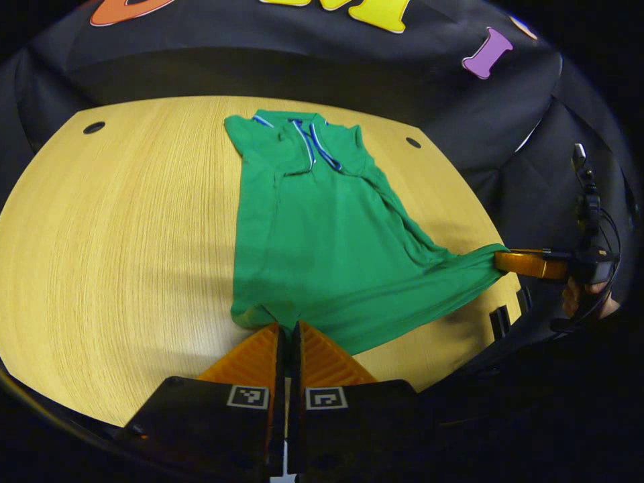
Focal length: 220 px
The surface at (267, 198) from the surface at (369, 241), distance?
I'd say 5.5 in.
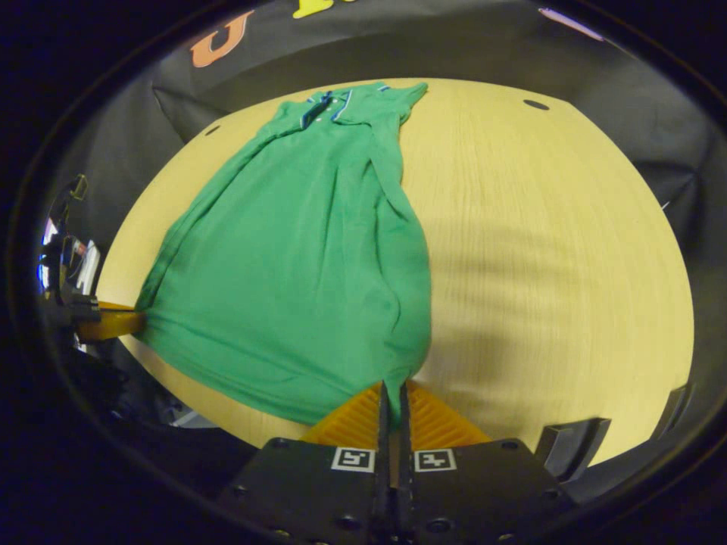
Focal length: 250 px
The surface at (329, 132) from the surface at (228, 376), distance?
I'd say 13.3 in.
